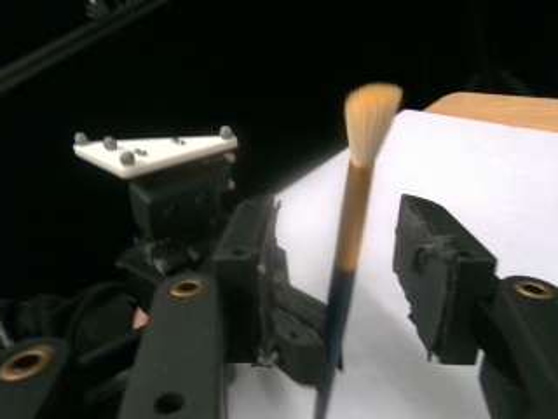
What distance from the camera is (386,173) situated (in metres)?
0.480

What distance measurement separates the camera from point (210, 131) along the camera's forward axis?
110.9cm

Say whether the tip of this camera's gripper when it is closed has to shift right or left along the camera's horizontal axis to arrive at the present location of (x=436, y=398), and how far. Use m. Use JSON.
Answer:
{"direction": "right", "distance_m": 0.087}

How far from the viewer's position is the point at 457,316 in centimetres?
7.8

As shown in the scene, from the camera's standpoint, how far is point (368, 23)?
120.7cm

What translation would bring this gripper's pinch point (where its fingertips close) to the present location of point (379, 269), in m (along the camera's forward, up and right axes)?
(0.241, -0.050, 0.080)

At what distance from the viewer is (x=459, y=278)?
0.074m

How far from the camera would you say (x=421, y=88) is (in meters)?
1.383

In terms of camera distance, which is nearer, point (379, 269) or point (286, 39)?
point (379, 269)

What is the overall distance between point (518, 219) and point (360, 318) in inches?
6.49

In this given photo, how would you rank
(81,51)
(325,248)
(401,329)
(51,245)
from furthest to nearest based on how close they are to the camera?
(51,245)
(81,51)
(325,248)
(401,329)

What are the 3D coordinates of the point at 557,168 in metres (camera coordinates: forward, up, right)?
(0.346, 0.039, 0.266)

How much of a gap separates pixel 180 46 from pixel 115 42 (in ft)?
0.511

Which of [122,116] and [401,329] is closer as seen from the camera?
[401,329]

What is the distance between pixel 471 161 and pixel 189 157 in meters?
0.344

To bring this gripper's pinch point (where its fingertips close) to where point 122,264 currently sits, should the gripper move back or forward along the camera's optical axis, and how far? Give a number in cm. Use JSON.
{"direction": "forward", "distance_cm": 9.7}

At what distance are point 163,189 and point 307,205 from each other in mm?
327

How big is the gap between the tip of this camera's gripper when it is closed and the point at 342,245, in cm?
0.6

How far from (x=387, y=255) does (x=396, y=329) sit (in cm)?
8.5

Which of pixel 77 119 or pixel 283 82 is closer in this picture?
pixel 77 119

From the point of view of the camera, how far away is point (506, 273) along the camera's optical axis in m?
0.285

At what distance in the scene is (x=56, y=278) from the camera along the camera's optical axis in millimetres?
1066

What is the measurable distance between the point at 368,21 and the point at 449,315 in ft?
4.319

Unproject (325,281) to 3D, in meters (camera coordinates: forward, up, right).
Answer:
(0.375, -0.072, 0.046)

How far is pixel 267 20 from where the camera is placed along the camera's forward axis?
108.1 cm

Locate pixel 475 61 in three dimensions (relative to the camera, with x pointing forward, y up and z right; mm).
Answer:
(1332, 535, 713)

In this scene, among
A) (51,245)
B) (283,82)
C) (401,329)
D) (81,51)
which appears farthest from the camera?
(283,82)
